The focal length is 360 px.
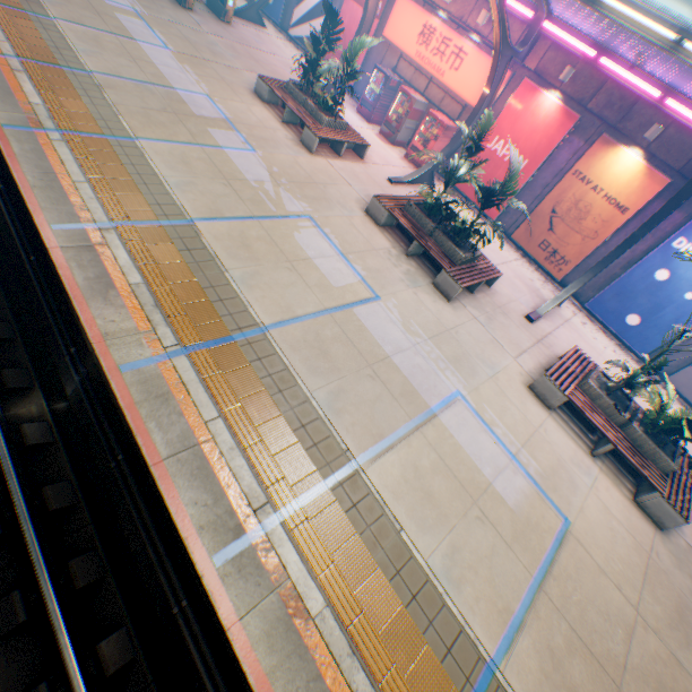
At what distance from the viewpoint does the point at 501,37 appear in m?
11.1

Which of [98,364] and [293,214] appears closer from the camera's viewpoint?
[98,364]

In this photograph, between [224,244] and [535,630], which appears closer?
[535,630]

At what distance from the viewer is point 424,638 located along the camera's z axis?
15.1 feet

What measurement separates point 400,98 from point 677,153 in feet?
34.4

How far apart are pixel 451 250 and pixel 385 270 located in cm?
221

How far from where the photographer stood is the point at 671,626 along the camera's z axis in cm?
636

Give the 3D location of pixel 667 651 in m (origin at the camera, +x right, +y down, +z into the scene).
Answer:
(5.30, 5.03, 6.01)

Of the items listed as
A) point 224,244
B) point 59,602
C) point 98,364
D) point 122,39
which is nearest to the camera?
point 59,602

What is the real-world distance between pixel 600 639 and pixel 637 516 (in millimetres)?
3313

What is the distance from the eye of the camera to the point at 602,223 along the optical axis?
41.4 ft

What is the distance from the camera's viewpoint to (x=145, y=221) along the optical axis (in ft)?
22.9

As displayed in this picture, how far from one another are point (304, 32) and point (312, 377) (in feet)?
72.5

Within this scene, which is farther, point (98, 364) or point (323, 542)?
point (98, 364)

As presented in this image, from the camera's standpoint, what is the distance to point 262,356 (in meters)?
6.20

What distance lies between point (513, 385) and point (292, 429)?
594 cm

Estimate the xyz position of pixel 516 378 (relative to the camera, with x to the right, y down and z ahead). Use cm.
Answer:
(428, 81, 910)

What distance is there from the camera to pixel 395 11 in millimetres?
15619

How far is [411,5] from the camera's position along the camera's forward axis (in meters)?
15.1

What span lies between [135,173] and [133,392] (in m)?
5.40

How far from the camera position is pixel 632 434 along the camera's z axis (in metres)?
8.34

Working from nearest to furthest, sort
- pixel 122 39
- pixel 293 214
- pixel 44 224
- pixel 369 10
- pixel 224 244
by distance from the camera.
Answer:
1. pixel 44 224
2. pixel 224 244
3. pixel 293 214
4. pixel 122 39
5. pixel 369 10

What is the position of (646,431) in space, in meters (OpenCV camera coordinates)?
(7.06, 2.01, 8.52)
